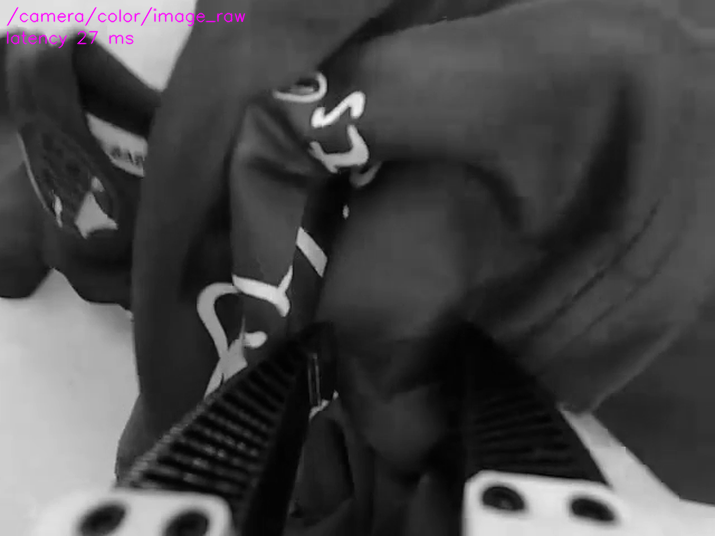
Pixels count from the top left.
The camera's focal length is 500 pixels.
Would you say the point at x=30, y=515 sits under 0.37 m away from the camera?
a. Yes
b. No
a. Yes
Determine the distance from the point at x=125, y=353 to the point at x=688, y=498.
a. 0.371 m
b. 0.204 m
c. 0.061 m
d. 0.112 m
b. 0.204 m
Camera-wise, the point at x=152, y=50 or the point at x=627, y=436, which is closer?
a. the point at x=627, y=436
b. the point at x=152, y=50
a. the point at x=627, y=436
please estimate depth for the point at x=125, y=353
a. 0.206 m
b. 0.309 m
a. 0.206 m
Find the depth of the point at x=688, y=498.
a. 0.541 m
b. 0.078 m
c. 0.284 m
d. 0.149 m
d. 0.149 m
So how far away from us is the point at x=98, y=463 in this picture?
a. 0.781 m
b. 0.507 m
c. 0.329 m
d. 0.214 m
d. 0.214 m
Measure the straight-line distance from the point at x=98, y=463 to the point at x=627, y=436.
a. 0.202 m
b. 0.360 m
a. 0.202 m
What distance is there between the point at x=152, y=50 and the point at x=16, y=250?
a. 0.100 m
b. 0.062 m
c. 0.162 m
a. 0.100 m
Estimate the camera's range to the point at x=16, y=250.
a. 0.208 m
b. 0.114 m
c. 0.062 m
a. 0.208 m
